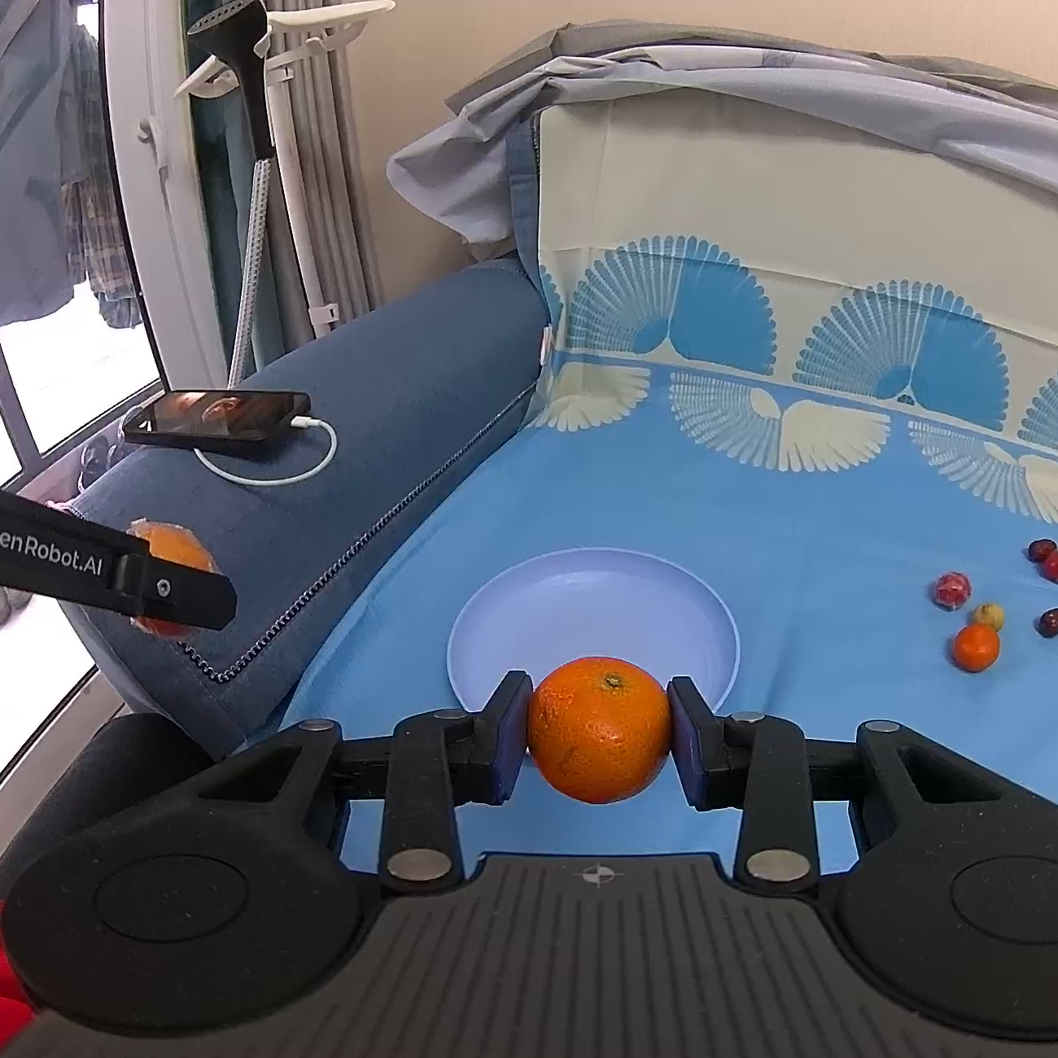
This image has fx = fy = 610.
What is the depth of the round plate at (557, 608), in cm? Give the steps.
Real size ≈ 20.4 cm
Edge pixels: (451, 630), (735, 628)
Size in the image = √((735 − 451)² + (630 − 628)²) = 284 px
Depth = focal length × real size / size in the image = 610 × 20.4 / 284 = 43.8 cm
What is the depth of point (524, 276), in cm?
75.9
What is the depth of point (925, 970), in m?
0.037
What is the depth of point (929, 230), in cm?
57.1
